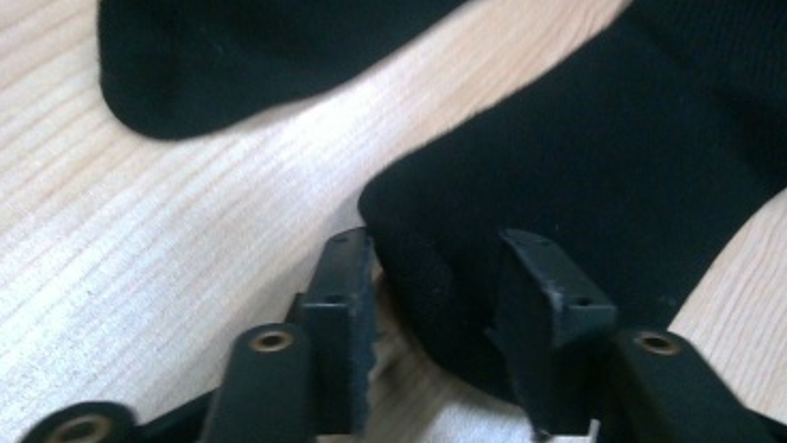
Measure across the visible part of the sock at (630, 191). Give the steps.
Real span: about 8.2 cm
Edge pixels: (550, 73), (694, 286)
Span in pixels = sqrt((694 - 550)^2 + (286 - 73)^2) = 257 px
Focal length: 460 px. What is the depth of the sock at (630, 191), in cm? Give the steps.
Distance = focal length * real span / span in pixels = 460 * 8.2 / 257 = 14.7 cm
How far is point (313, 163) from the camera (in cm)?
12.7
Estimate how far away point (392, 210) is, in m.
0.11
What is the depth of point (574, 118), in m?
0.15
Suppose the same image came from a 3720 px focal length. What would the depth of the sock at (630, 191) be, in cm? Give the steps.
Distance = focal length * real span / span in pixels = 3720 * 8.2 / 257 = 118.7 cm
